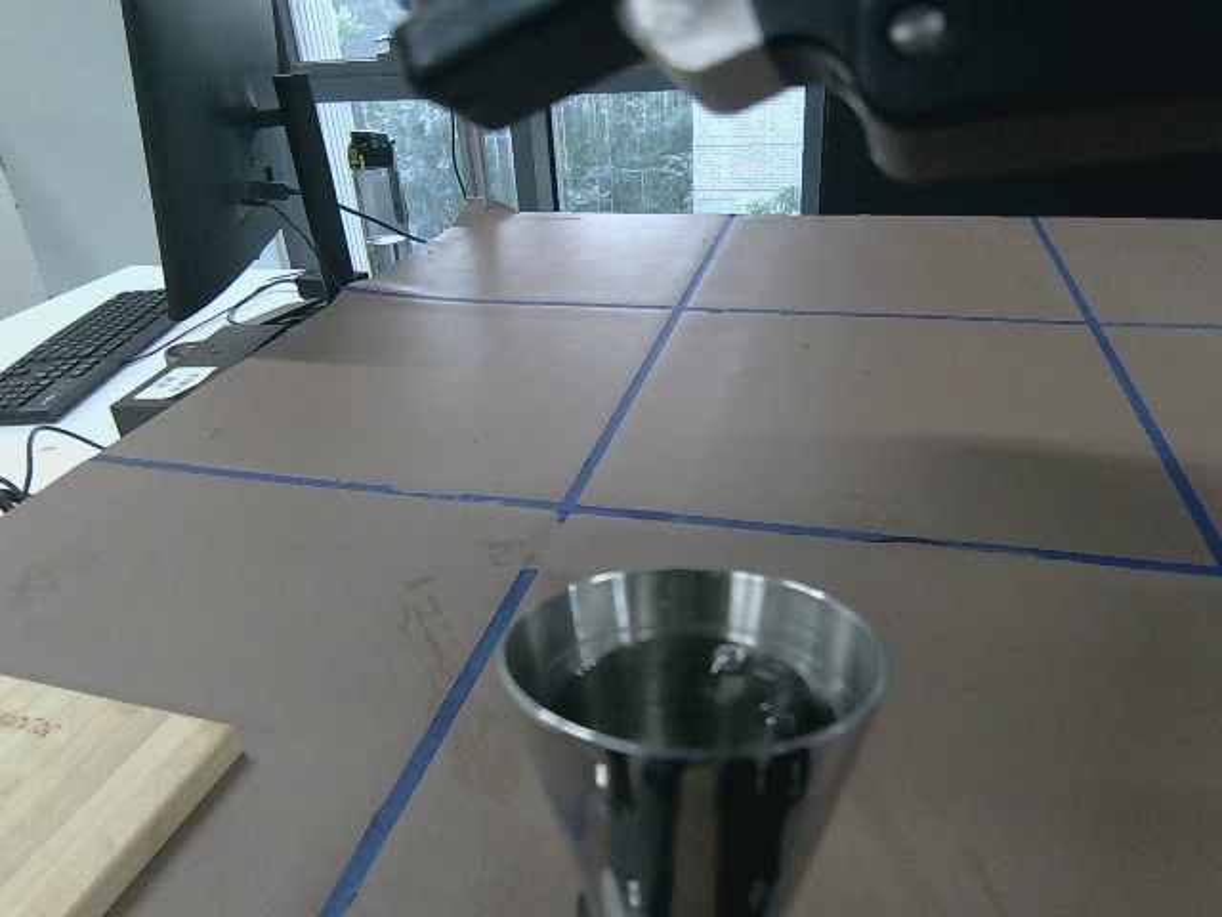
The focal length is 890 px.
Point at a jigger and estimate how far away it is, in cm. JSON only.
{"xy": [697, 705], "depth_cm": 18.5}
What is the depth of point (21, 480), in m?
0.891
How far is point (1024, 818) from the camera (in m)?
0.370
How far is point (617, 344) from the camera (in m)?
0.862
